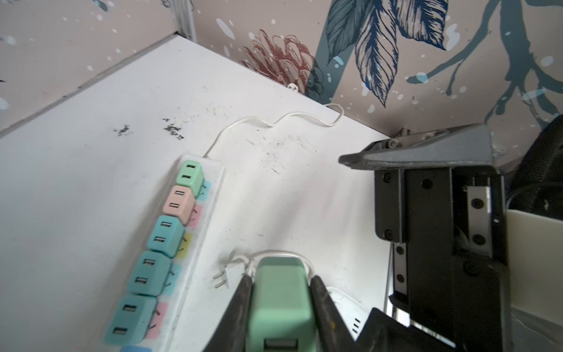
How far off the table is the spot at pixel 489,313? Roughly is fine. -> About 10 in
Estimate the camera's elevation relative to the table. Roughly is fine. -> About 14 in
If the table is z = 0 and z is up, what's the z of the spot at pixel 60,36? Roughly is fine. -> About 3 in
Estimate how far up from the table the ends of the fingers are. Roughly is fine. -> About 9 in
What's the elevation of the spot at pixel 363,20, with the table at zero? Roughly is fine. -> About 7 in
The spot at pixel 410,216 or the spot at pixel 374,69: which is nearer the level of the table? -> The spot at pixel 374,69
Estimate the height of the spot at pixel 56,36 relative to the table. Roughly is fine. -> About 3 in
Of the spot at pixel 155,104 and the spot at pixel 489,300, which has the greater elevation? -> The spot at pixel 489,300
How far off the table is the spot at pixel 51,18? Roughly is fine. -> About 4 in
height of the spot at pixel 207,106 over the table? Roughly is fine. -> About 0 in
